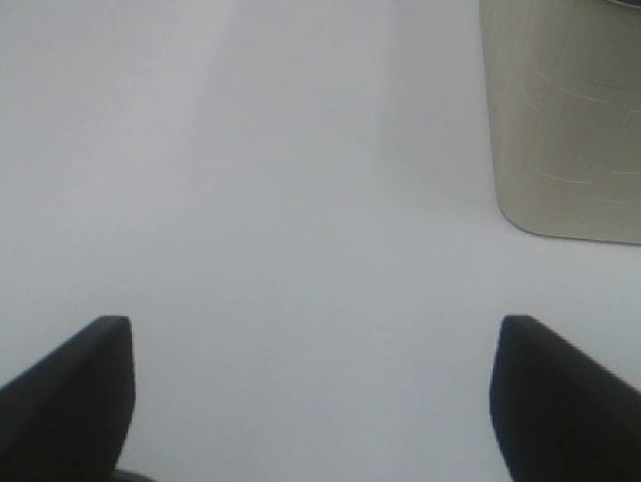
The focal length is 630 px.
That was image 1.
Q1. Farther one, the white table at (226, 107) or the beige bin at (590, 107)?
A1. the white table

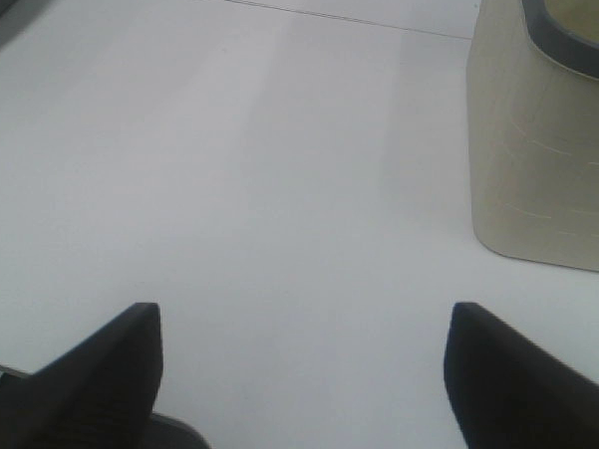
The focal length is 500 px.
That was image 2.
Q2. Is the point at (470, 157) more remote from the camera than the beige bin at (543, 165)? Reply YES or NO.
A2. YES

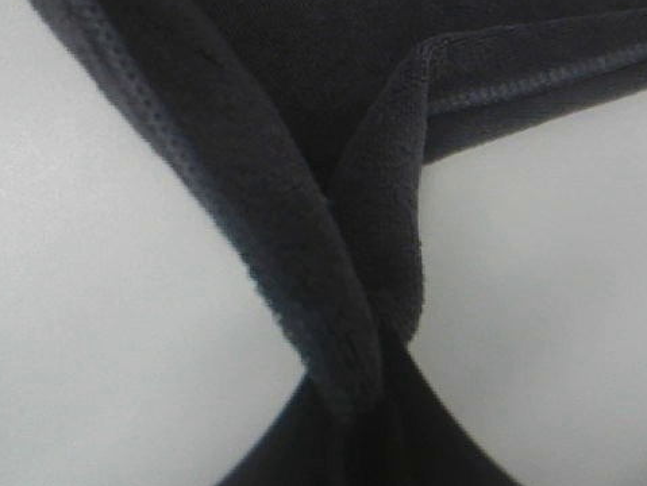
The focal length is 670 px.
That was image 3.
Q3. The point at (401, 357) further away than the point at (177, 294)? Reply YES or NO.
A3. NO

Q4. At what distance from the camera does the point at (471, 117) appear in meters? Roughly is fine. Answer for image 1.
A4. 0.52m

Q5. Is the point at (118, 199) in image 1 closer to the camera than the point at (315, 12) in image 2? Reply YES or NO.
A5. YES

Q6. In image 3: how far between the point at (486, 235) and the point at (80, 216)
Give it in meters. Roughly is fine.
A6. 0.11m

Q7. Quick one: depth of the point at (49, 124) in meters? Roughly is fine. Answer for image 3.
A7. 0.17m

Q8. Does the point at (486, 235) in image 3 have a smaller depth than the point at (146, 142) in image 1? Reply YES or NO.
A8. YES

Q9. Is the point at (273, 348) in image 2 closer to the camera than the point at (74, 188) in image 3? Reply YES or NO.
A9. NO

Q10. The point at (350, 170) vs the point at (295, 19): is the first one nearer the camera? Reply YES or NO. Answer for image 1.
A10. YES

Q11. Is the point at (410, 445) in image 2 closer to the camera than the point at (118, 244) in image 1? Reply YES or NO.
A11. YES

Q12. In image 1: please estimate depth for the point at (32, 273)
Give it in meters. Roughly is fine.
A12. 0.42m

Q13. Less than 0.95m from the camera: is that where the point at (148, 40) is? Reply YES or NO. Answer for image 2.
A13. YES

